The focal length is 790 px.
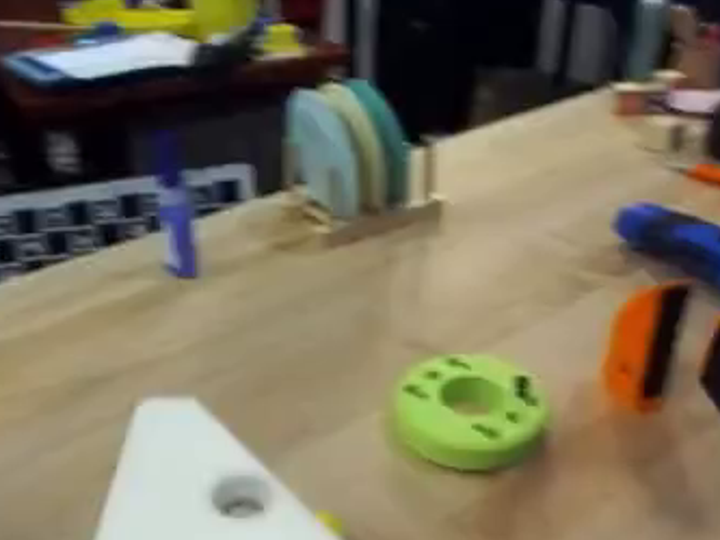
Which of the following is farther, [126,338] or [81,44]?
[81,44]

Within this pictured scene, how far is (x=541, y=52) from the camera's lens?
2912 mm

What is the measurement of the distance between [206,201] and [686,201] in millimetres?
1169

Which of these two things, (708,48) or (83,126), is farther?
(83,126)

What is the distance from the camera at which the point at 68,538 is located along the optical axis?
389mm

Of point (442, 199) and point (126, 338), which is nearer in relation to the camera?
point (126, 338)

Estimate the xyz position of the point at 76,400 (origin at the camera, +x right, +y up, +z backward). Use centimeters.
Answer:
(-17.8, -8.2, -48.9)

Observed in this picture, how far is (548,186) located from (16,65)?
117.5cm

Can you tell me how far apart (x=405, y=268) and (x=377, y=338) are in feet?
0.337

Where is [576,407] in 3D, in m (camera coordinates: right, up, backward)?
(0.131, -0.083, -0.475)

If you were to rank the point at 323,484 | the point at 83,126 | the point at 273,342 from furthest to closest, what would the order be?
the point at 83,126
the point at 273,342
the point at 323,484

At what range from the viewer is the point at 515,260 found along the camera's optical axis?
641 millimetres

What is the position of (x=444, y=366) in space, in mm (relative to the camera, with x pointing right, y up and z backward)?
(52, -59, -482)

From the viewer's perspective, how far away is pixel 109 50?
161.1 cm

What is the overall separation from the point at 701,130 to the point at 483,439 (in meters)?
0.628

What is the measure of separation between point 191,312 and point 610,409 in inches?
11.79

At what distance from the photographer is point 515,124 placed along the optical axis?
0.940m

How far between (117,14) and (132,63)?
457 millimetres

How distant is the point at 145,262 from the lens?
64.9cm

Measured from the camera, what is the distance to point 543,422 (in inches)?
17.39

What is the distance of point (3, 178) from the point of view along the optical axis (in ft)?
9.962

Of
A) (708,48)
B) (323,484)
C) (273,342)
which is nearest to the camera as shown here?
(323,484)

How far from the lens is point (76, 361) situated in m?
0.525
